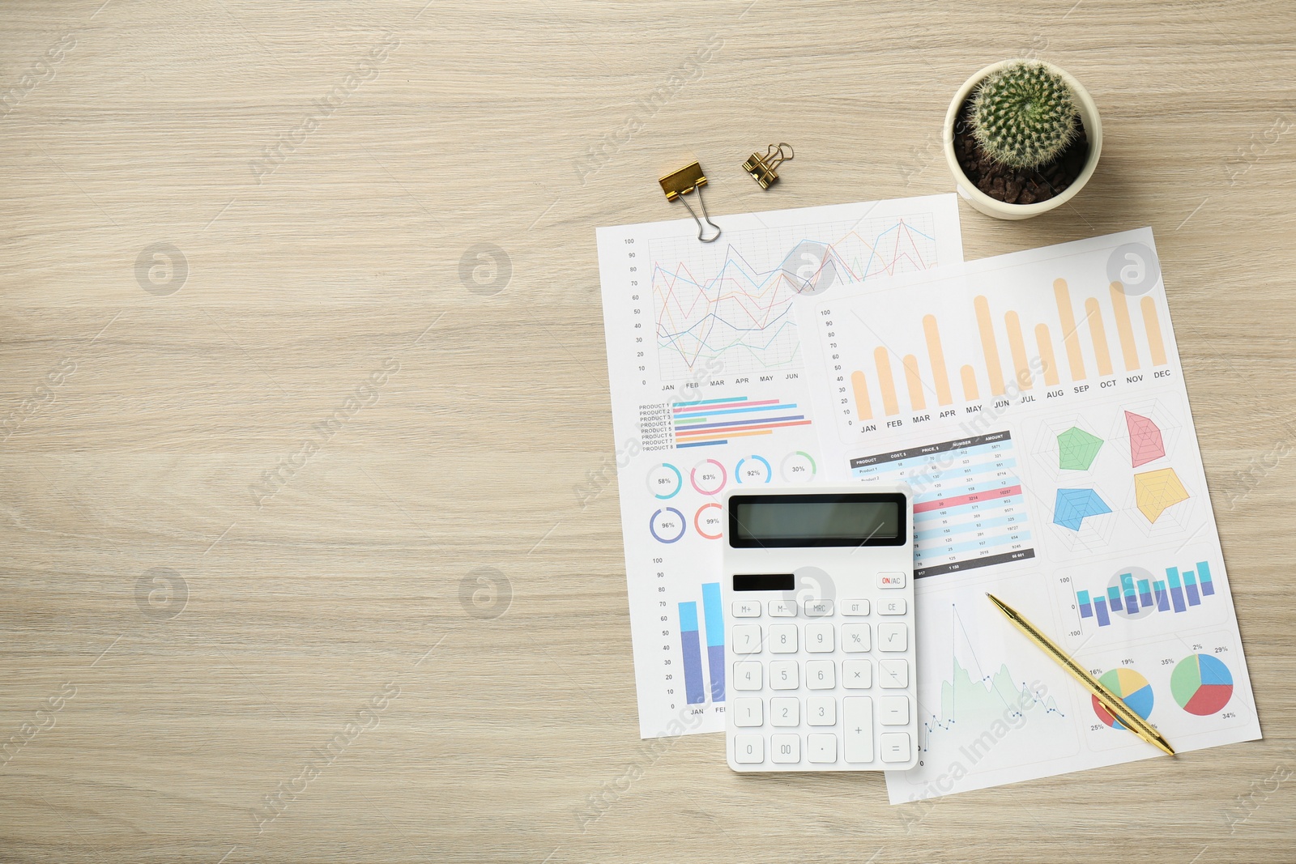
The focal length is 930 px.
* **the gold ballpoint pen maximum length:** 13.6 cm.
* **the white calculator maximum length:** 15.7 cm.
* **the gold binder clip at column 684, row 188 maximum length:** 4.4 cm.
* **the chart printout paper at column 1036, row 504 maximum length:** 29.3 cm.
